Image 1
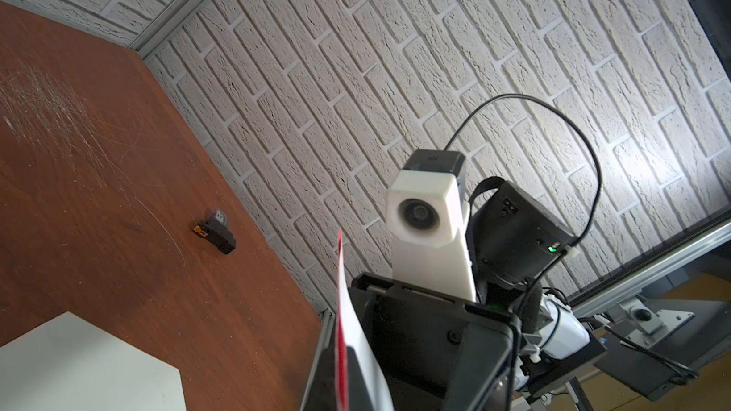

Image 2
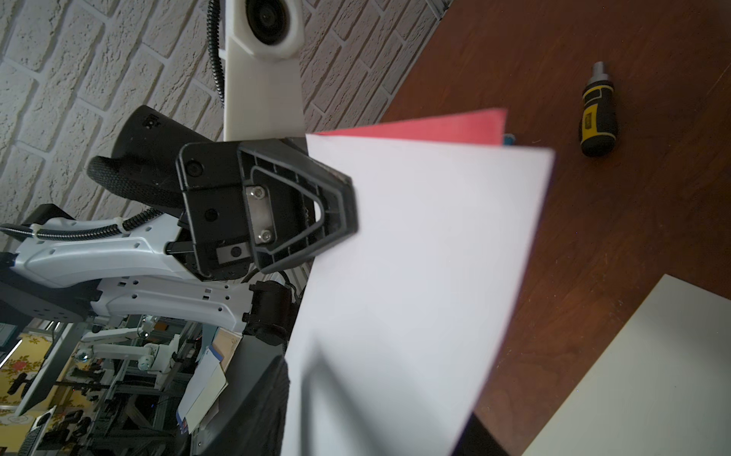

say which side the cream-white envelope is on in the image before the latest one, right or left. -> left
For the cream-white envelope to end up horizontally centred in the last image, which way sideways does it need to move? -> left
